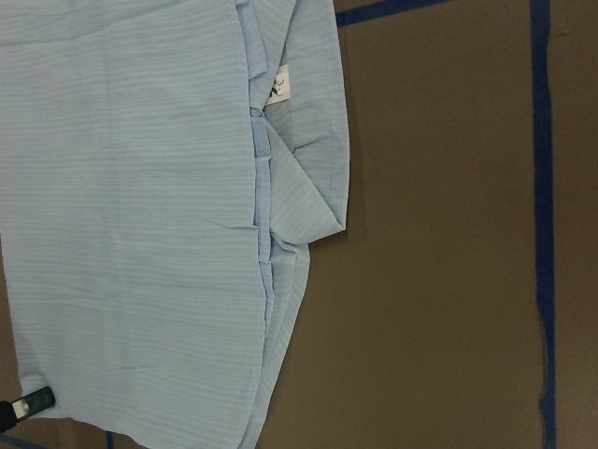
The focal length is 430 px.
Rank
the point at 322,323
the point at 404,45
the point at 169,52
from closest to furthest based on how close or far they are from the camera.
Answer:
the point at 404,45 → the point at 322,323 → the point at 169,52

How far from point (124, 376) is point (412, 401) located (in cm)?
27.0

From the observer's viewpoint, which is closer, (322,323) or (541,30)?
(541,30)

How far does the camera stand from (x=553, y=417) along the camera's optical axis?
261mm

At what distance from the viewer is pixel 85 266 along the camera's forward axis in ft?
1.386

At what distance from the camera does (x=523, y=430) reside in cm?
26.9

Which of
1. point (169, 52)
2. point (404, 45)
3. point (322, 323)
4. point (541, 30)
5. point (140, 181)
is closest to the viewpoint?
point (541, 30)

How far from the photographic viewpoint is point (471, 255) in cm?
27.4

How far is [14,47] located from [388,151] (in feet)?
1.348

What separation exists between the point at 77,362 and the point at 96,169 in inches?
7.82

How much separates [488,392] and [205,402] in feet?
0.754

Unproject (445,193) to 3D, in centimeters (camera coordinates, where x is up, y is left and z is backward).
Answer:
(1.9, -9.3, -27.7)

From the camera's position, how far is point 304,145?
31.6cm

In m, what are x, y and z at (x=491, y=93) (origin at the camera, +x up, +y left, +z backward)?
(0.079, -0.115, -0.261)

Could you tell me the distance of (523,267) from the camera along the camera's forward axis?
0.261 m

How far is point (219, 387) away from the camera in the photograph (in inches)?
14.41

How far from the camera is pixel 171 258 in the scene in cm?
37.6

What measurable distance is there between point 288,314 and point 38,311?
0.299m

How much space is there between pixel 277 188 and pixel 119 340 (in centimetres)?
22.5

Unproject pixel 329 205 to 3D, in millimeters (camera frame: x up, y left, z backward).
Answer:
(13, -21, -308)

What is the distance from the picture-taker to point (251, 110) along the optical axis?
0.329 metres

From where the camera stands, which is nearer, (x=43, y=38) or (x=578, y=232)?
(x=578, y=232)

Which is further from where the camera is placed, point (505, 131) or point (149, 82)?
point (149, 82)
